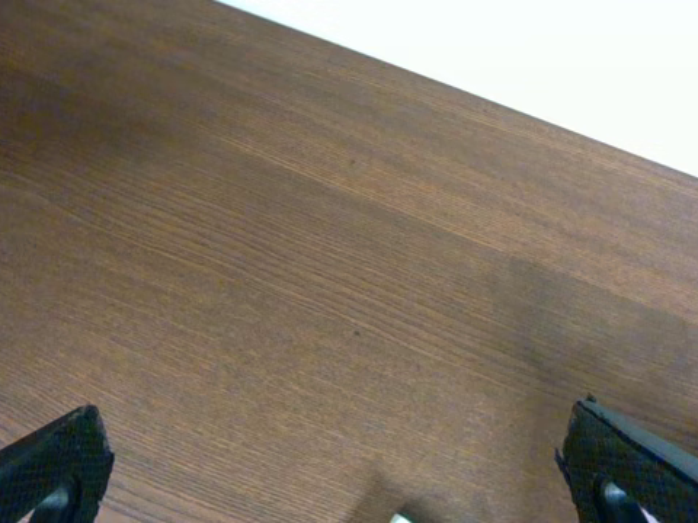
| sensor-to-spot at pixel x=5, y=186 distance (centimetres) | 35.7 |
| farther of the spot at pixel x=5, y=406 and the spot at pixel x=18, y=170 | spot at pixel x=18, y=170 |
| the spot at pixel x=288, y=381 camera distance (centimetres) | 32.9 |
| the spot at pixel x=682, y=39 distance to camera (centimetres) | 34.5 |
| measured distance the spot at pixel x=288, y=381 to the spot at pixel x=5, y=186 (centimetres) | 26.7 |
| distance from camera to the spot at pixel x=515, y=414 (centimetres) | 34.0 |
